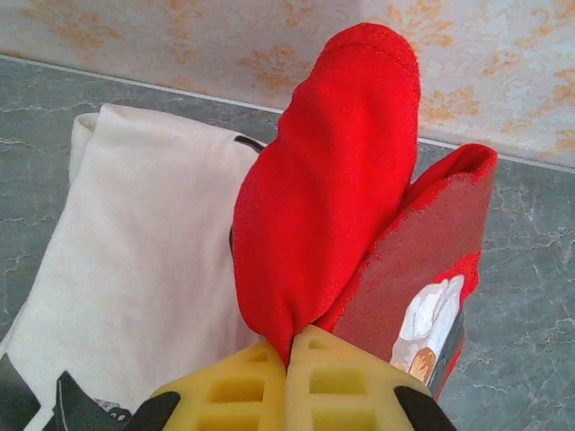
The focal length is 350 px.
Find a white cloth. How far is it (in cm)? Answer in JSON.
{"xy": [128, 310], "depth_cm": 20.5}
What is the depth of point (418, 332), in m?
0.116
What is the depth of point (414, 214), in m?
0.107
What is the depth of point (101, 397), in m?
0.192
